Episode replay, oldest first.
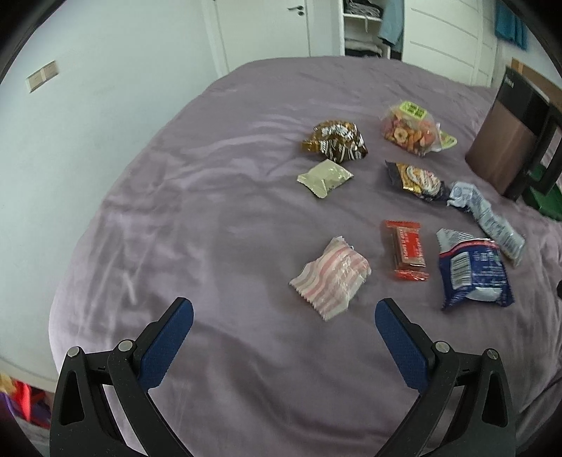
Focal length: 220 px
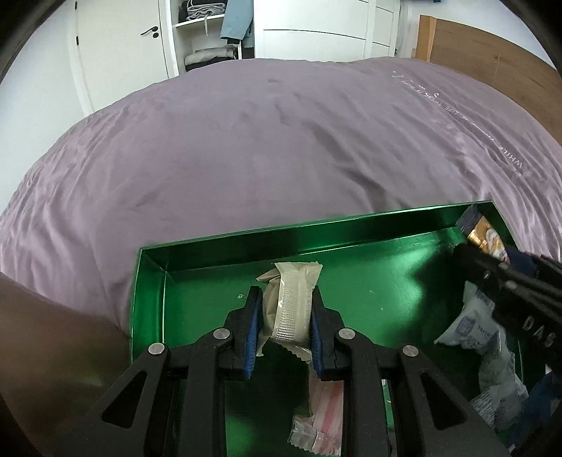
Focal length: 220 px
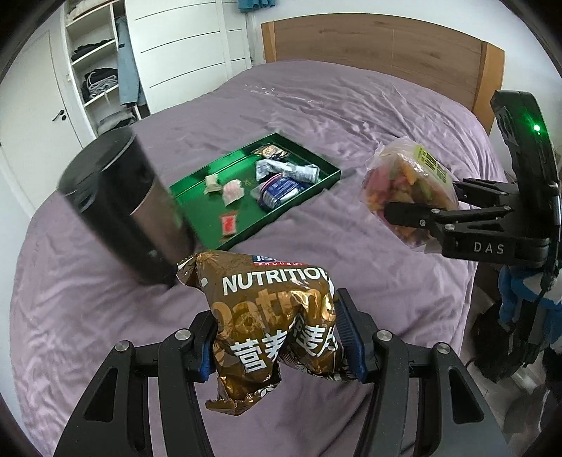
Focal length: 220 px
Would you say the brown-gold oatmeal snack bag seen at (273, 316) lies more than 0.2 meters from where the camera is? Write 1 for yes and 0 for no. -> 0
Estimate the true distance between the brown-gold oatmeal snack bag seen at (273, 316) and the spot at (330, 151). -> 0.487 meters
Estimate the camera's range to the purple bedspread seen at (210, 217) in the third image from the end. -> 0.207 meters
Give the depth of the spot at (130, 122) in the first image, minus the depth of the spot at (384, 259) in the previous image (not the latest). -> 0.673 meters
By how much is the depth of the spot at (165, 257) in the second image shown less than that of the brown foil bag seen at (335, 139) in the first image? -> 0.112 meters
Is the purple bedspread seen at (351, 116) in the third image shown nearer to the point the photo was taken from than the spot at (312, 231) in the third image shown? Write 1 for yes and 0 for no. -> 0
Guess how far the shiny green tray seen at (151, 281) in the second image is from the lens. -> 0.118 meters
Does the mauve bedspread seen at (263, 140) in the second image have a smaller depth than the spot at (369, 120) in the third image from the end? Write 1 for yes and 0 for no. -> 1
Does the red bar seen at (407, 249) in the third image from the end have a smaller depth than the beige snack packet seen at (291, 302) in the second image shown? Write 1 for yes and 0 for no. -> 0
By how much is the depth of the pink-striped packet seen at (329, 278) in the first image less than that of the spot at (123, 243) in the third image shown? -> 0.024 meters
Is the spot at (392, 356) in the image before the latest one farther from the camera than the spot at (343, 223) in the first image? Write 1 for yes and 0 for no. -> 0
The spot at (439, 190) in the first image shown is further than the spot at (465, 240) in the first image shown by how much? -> 0.054 meters
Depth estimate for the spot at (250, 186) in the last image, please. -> 0.438 meters
